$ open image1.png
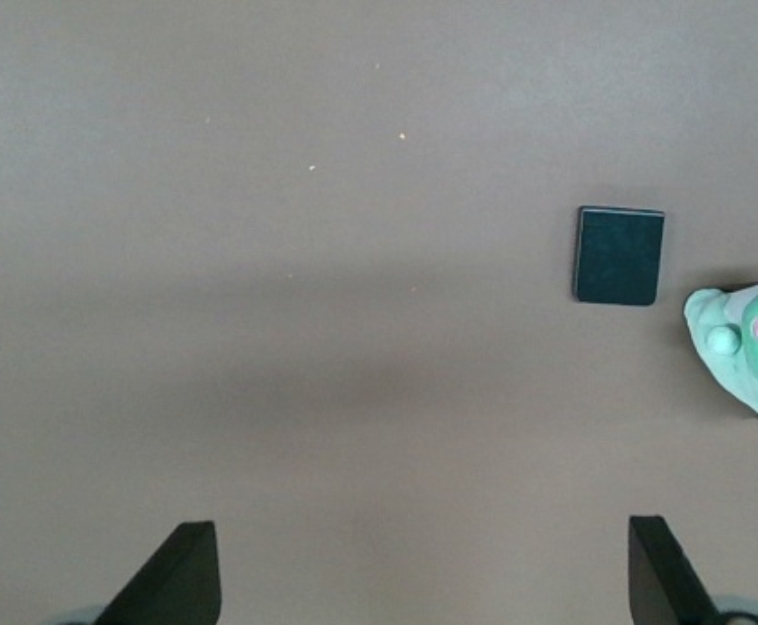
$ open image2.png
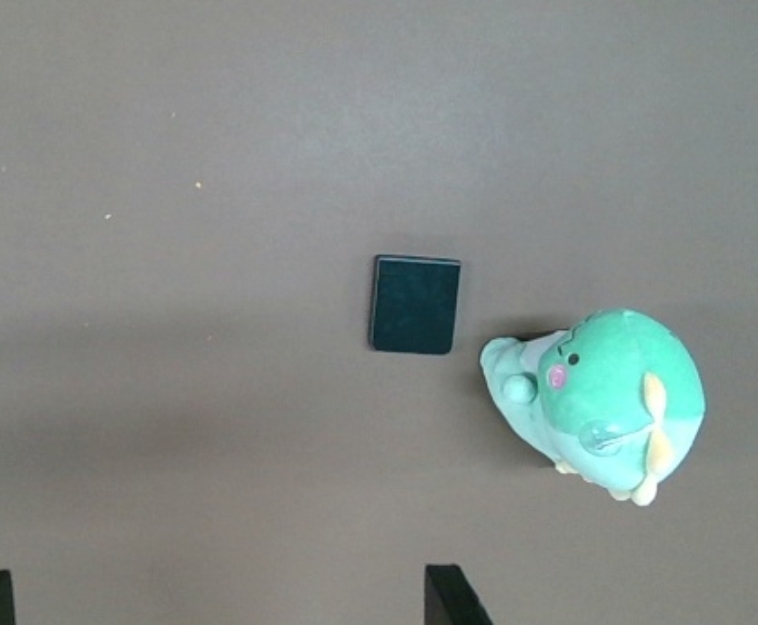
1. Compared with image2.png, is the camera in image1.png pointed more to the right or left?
Left
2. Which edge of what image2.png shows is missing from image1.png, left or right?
Right
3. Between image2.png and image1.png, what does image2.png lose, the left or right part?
Left
